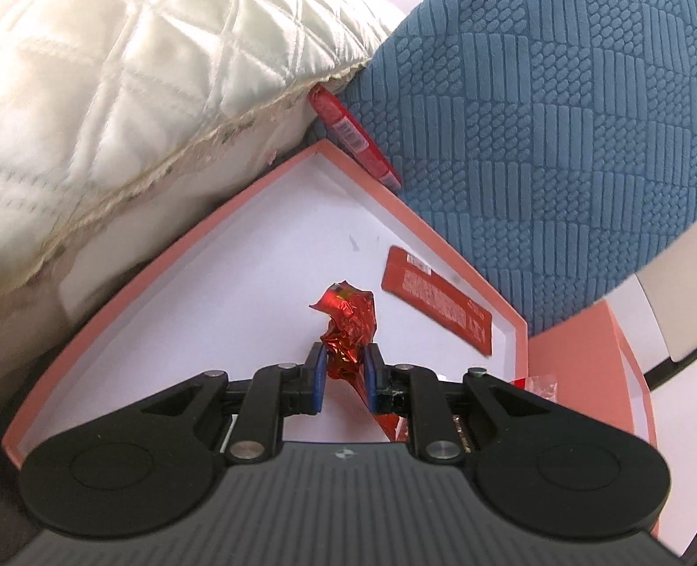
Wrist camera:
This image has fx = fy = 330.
Has point x=279, y=375 got more than 18 cm of space between it and the camera?
a) Yes b) No
b

If I'm looking through this camera, how far away is point x=123, y=331?
a) 14.7 cm b) 27.5 cm c) 51.4 cm d) 96.4 cm
a

What distance is point x=490, y=53 from the camera at?
a) 21.6 cm b) 11.2 cm
a

Camera-to-point x=257, y=104 range?
a) 14.6 cm b) 44.3 cm c) 25.4 cm d) 77.1 cm
a

Tell me how far into the scene point x=218, y=309 sits, measured from the camera.
a) 19.3 cm b) 32.6 cm
a

Can you tell how far point x=136, y=275 is from the camera?
a) 15.5 cm b) 33.5 cm c) 72.7 cm d) 157.7 cm
a

